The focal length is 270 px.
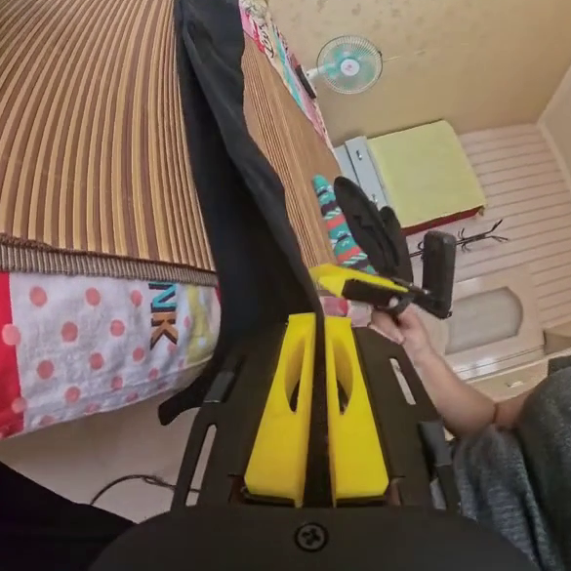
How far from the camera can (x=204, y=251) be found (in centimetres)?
25.4

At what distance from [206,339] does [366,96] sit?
263.1cm

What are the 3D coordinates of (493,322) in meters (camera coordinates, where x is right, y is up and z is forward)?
(2.294, -0.353, 2.475)

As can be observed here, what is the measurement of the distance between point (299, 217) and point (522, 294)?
314.5 cm

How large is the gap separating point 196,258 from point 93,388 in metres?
0.136

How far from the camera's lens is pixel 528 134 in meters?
2.334

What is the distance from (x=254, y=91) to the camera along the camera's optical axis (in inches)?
23.07

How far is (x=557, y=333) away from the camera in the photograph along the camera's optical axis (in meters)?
1.927

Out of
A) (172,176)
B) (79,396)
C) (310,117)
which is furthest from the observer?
(310,117)

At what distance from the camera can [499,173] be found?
2.497m

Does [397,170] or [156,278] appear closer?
[156,278]

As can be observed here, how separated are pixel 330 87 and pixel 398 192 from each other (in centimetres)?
134.1

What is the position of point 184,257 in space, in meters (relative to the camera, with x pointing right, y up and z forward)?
(-0.084, 0.025, 0.225)

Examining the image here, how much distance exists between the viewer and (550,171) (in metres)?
2.221

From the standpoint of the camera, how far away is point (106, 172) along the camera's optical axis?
16.9 cm

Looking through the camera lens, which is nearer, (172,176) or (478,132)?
(172,176)

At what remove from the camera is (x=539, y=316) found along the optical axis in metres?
2.260

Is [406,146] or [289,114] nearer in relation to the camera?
[289,114]

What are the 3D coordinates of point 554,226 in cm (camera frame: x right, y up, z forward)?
(310.0, 83.1, 221.7)

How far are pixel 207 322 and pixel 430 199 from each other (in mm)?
2803

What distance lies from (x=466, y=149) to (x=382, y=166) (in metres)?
1.225

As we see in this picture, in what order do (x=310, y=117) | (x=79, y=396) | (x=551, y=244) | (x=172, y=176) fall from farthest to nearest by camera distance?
1. (x=551, y=244)
2. (x=310, y=117)
3. (x=172, y=176)
4. (x=79, y=396)

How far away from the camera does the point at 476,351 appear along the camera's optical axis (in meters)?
2.539
